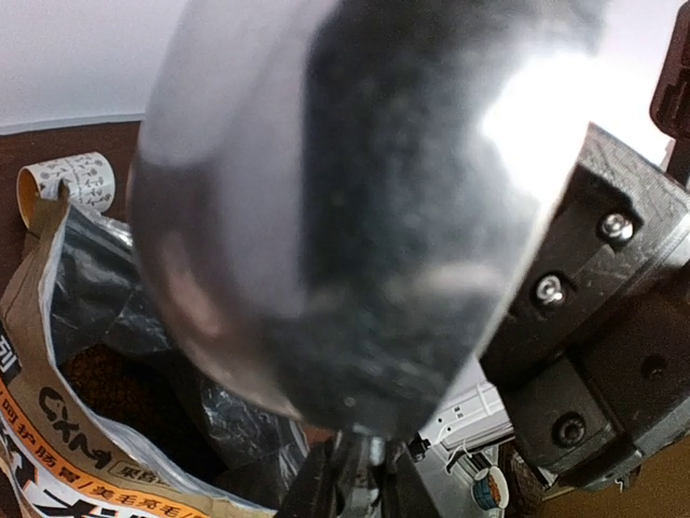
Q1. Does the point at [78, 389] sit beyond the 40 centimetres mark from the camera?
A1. no

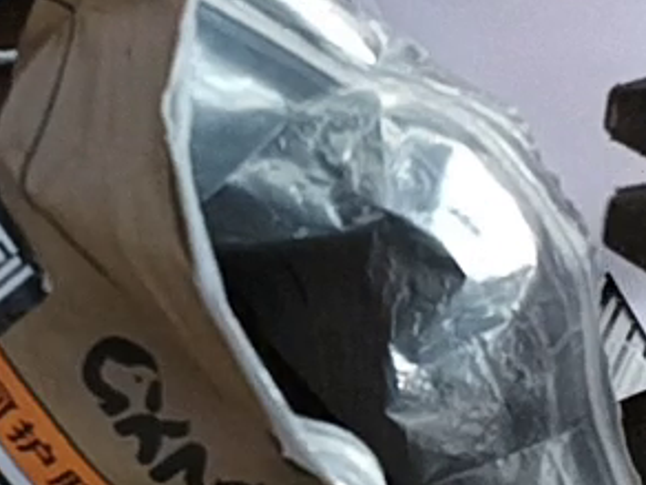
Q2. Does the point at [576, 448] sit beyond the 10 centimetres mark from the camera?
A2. yes

